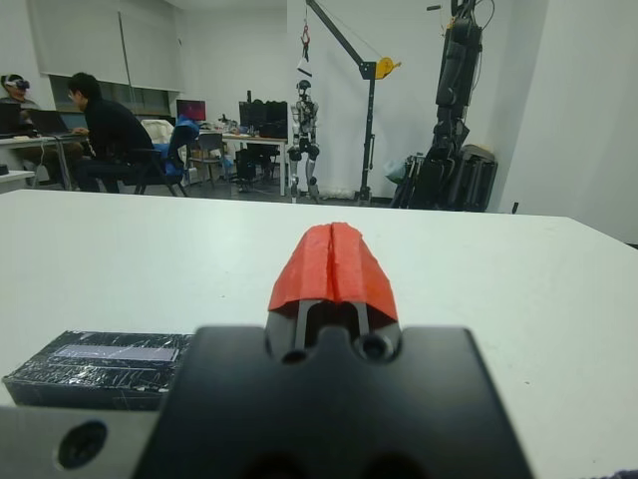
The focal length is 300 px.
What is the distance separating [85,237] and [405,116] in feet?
10.064

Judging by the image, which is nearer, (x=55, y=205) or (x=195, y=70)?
(x=55, y=205)

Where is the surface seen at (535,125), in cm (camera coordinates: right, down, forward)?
(160.0, -103.3, 228.3)

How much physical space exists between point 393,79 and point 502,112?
1034 millimetres

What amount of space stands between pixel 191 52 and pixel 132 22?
2.330 feet

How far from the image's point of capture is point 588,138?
2222mm

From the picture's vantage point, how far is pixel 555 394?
9.01 inches

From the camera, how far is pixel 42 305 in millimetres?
291

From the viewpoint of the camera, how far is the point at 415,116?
2.939 m

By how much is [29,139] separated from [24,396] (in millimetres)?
2841

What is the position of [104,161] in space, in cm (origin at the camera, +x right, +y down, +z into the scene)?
(-172.9, -75.1, 227.2)

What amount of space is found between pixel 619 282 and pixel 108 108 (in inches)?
115.30

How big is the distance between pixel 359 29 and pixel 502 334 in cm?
324.2

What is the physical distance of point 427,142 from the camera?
118.66 inches

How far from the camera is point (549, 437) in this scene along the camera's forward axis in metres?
0.195

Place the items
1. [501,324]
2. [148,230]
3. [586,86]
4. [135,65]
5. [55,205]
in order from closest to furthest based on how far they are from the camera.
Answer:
[501,324]
[148,230]
[55,205]
[586,86]
[135,65]

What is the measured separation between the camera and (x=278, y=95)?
3424mm

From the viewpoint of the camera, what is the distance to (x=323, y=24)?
8.857 feet

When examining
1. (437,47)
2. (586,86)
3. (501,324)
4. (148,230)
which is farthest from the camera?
(437,47)

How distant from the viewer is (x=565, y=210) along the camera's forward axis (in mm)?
2446

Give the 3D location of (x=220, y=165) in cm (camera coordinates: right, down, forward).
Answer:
(-127.6, -110.5, 351.0)

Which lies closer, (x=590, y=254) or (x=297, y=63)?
(x=590, y=254)
